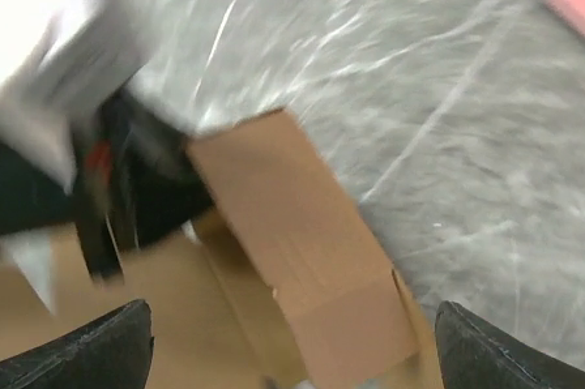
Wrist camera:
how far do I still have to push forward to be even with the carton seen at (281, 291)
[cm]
5.1 cm in the pointing direction.
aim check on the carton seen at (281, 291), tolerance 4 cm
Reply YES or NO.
NO
